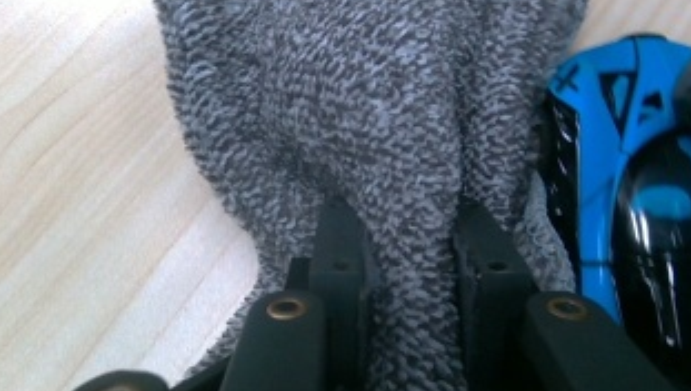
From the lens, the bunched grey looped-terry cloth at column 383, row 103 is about 9 centimeters away.
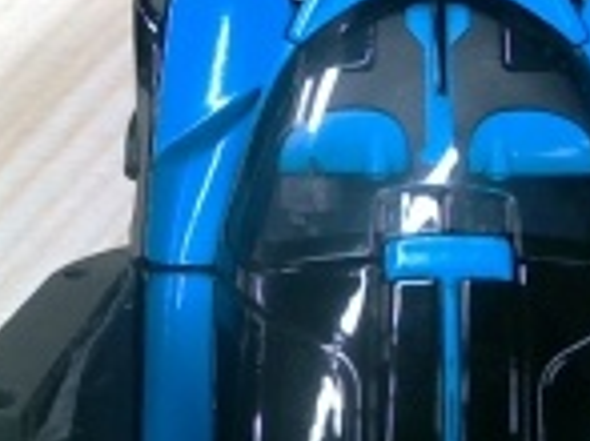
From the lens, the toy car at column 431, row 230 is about 8 centimeters away.
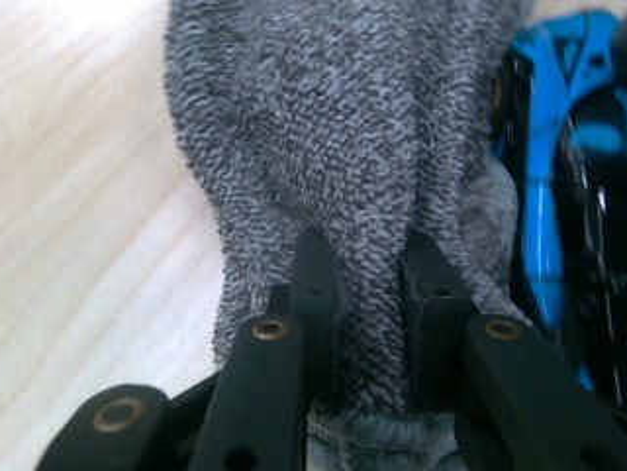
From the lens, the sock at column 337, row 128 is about 9 centimeters away.
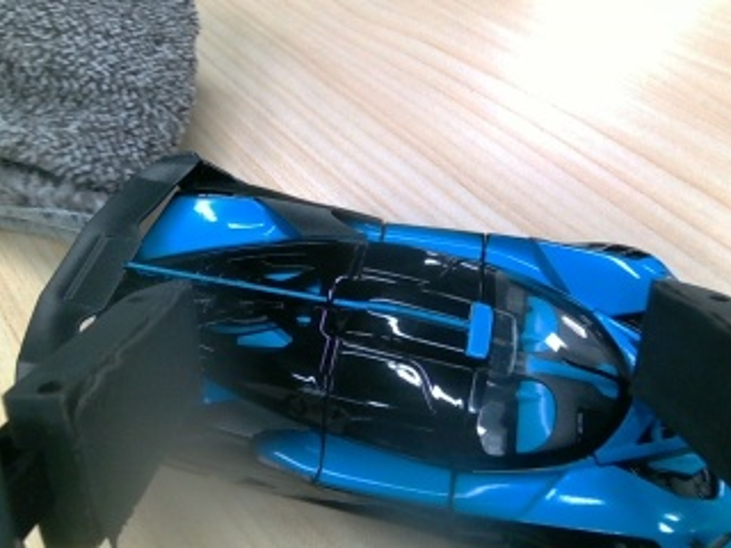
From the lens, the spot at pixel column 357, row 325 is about 10 centimeters away.
